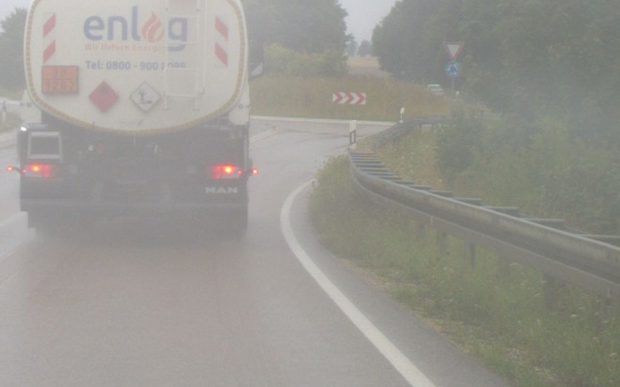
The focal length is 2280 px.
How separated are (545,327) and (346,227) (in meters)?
11.6

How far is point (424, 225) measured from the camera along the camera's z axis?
24108 millimetres

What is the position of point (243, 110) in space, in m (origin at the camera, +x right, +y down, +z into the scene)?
(-0.69, -0.87, 23.94)

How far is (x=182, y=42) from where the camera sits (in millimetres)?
23851

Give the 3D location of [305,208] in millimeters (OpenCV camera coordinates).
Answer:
(-56, 159, 23996)

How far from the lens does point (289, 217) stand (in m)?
24.0

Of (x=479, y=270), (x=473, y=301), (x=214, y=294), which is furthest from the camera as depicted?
(x=214, y=294)

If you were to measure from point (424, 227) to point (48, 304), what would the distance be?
4.15m

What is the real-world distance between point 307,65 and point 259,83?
21.7 inches

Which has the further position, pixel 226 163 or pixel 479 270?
pixel 226 163

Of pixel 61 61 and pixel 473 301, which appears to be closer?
pixel 473 301

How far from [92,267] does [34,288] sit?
0.65 m

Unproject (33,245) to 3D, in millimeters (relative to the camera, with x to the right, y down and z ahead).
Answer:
(-2915, 541, 23935)

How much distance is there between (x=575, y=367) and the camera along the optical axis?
40.8 ft

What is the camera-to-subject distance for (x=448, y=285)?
65.6 ft

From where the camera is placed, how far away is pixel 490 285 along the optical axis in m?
17.7

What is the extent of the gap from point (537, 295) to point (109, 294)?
824 cm

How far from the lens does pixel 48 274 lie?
78.4ft

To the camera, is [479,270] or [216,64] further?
[216,64]

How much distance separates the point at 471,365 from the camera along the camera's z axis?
44.1 feet

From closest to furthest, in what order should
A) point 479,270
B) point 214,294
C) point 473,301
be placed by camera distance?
point 473,301
point 479,270
point 214,294

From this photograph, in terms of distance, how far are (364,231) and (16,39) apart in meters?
4.17

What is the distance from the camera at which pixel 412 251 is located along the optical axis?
905 inches
